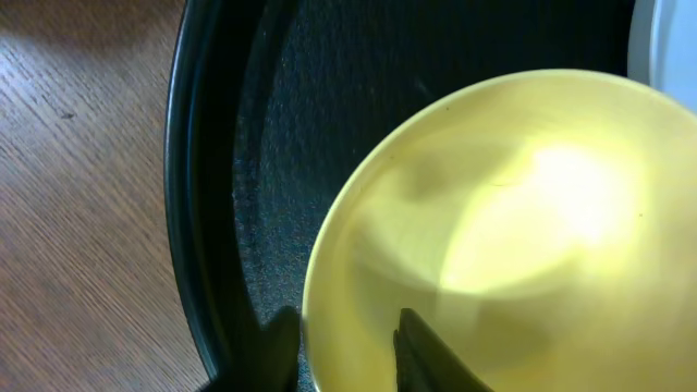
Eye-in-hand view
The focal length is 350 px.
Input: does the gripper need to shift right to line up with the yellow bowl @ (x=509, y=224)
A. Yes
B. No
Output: A. Yes
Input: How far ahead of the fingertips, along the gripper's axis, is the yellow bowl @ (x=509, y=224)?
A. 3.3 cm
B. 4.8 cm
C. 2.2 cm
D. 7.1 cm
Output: A. 3.3 cm
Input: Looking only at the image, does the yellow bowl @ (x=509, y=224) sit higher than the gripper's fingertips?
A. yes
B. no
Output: A. yes
